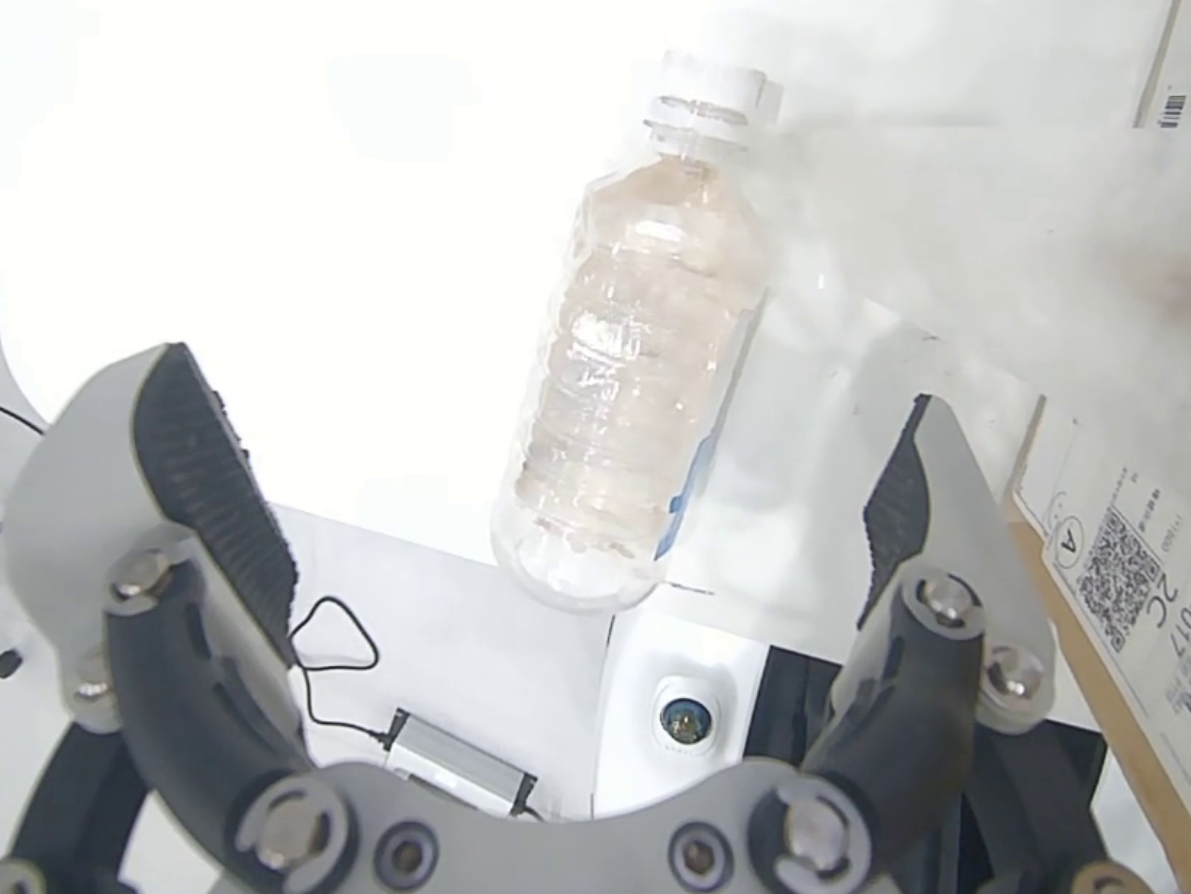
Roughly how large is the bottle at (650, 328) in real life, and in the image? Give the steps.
Real size ≈ 17.5 cm
Endpoints: (572, 610), (723, 67)
Size in pixels = √((723 - 572)² + (610 - 67)²) = 564 px
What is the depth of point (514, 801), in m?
1.221
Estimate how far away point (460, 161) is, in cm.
25.6
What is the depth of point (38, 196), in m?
0.314
